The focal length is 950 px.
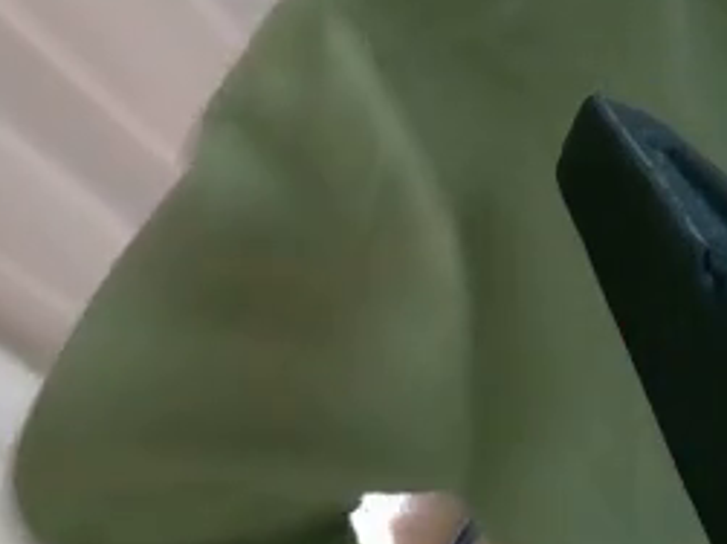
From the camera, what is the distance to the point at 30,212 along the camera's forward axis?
744mm

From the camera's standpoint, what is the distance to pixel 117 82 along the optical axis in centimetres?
79.9

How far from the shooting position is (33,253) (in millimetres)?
777

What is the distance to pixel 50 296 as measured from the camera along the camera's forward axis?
0.82 m

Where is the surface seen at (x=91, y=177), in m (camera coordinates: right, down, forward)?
(-0.223, -0.076, 0.755)

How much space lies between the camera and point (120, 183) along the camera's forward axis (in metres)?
0.79

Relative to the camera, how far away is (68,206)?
0.75 m

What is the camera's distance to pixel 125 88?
2.647ft

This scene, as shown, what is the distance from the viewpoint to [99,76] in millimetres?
785

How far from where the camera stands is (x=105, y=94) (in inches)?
31.36
